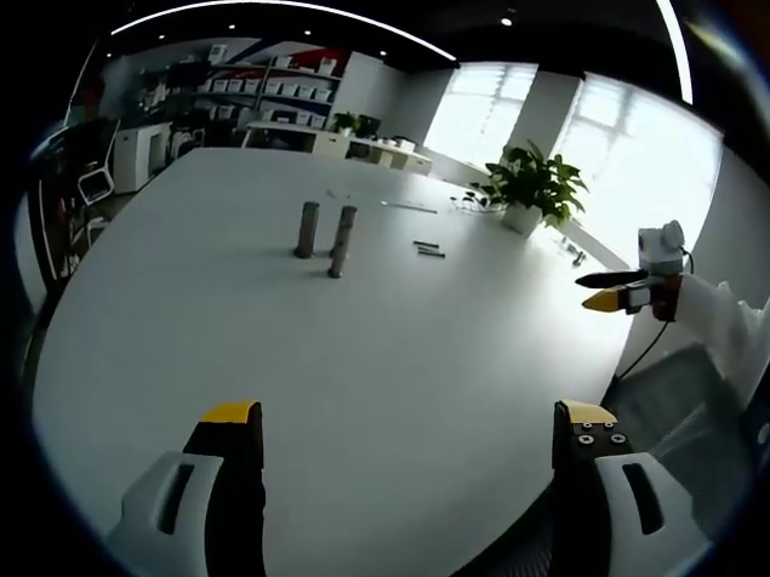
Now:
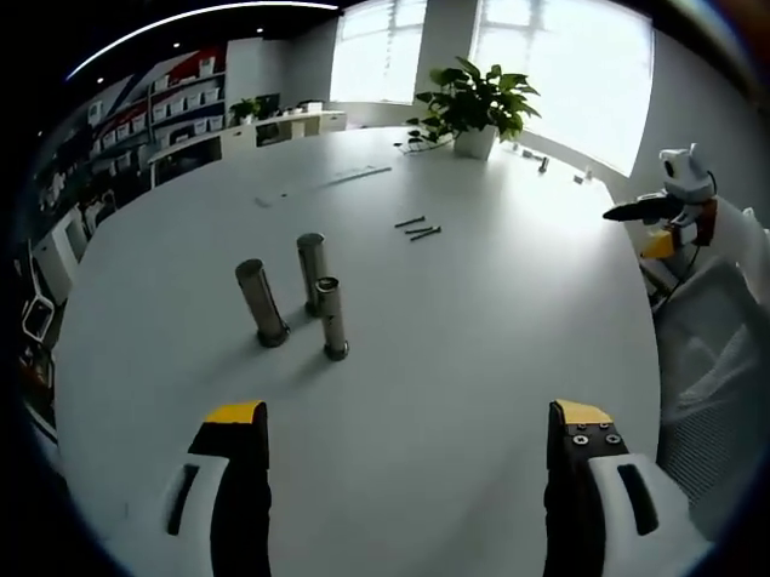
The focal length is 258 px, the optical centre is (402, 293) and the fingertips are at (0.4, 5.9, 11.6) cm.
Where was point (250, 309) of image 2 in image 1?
[299, 228]
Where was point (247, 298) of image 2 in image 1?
[302, 219]
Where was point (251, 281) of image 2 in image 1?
[309, 211]
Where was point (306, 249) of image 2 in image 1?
[346, 211]
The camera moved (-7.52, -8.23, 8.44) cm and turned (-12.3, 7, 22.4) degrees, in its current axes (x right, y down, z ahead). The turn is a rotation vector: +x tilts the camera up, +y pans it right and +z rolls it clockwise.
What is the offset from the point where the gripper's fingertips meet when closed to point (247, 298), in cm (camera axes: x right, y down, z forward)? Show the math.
Same point in image 1: (302, 219)
Lens distortion: large, but it mostly cancels out here
Without the rotation = (302, 219) rotated by (12.3, -7, -22.4) degrees = (219, 207)
Shift in y = 207 - 298 = -91 px
Pixels from centre = 207 - 293 = -86 px
Depth = (focal length * move down - pixels from centre * move ahead) / shift = (258 * (-8.23) - (-86) * 8.44) / (-91) = (-2123.34 - (-725.84)) / (-91) = -1397.5 / (-91) = 15.4 cm
Right of the camera ~ -10.7 cm
Down from the camera ~ 0.3 cm
From the fingertips = (right, down, depth) - fingertips = (-10.7, 0.3, 15.4) - (0.4, 5.9, 11.6) = (-11.1, -5.6, 3.8) cm
Between the fingers? no
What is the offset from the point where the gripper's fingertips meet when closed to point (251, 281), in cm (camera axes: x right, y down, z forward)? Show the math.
Same point in image 1: (309, 211)
Lens distortion: too large to triangulate
Estimated depth ~ 13.8 cm
Right of the camera ~ -9.3 cm
Down from the camera ~ -0.7 cm
From the fingertips = (right, down, depth) - fingertips = (-9.3, -0.7, 13.8) - (0.4, 5.9, 11.6) = (-9.7, -6.6, 2.2) cm
Between the fingers? no
